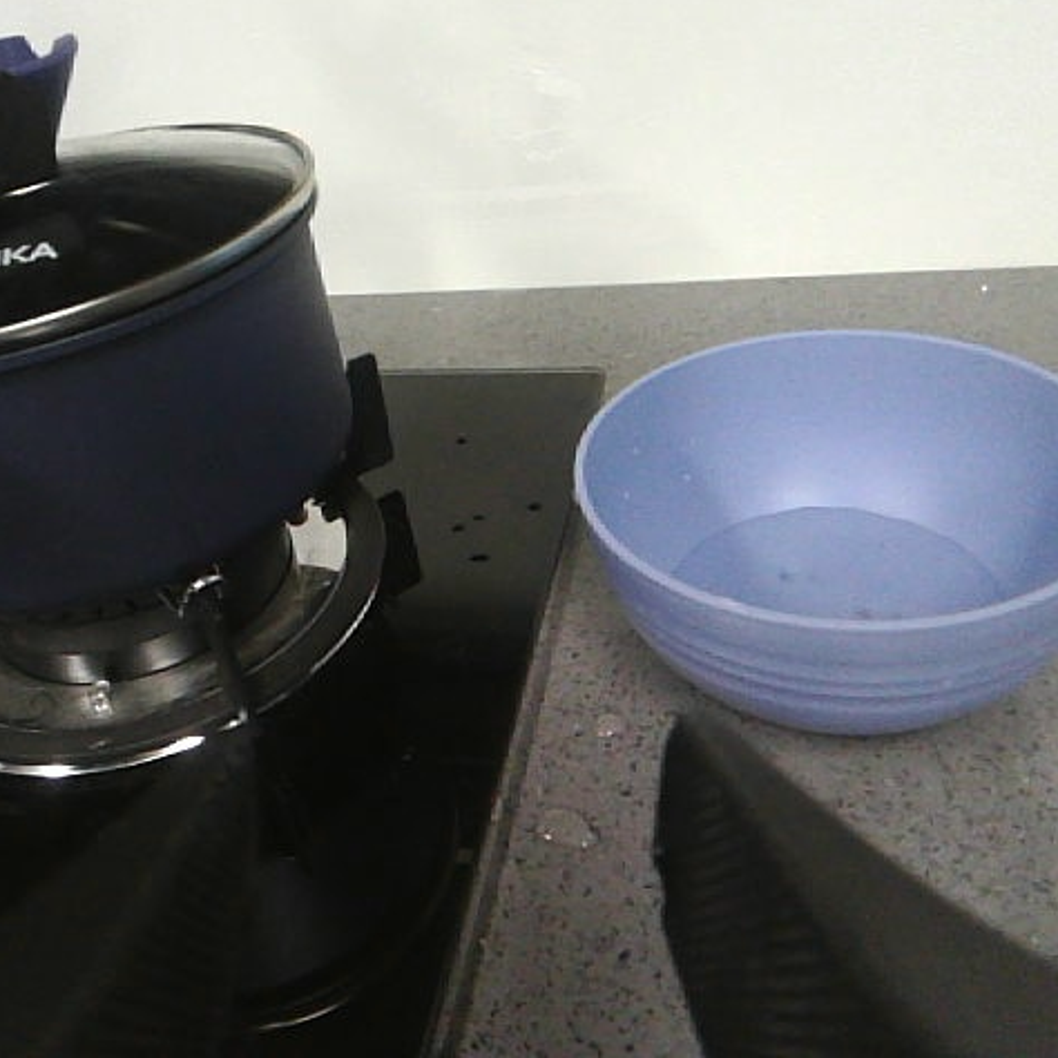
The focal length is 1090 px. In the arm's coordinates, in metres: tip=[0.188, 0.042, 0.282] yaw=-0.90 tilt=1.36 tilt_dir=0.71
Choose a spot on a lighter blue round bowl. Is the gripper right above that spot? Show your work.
Lighter blue round bowl: at (858, 525)
Where the gripper would land: below the picture
Error right in the picture ≈ 0.115 m
Error up in the picture ≈ 0.228 m
Picture right, in the arm's axes = (cos(yaw), sin(yaw)) = (cos(-0.90), sin(-0.90)) = (0.622, -0.783)
Picture up, in the arm's axes = (-sin(yaw), cos(yaw)) = (0.783, 0.622)
Move = error right × picture right + error up × picture up = 0.115 × (0.622, -0.783) + 0.228 × (0.783, 0.622) = (0.250, 0.052) m
Target = tip + move = (0.188, 0.042) + (0.250, 0.052) = (0.438, 0.094) m
Distance to move = √(0.250² + 0.052²) = 0.255 m
Lined up (within 0.02 m)? 0.255 ≥ 0.02, so no
